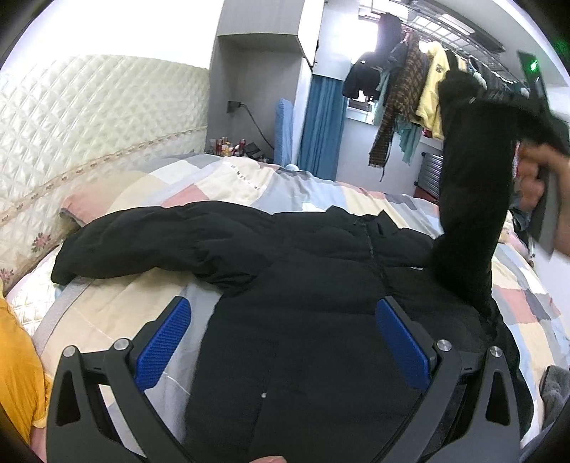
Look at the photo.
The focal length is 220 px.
<question>I need to know which is nearer the camera, pixel (347, 68) or pixel (374, 82).</question>
<answer>pixel (374, 82)</answer>
<question>Please tell me the depth of pixel (290, 341) as seen from the camera.</question>
<answer>24.1 cm</answer>
<question>What is the depth value of pixel (321, 364)?</question>
<answer>21.2 cm</answer>
<question>What's the depth of pixel (310, 124) in this frame?</question>
<answer>191.6 cm</answer>
<question>From the viewpoint of this shot, is pixel (399, 115) under 50 cm away?</question>
<answer>no</answer>
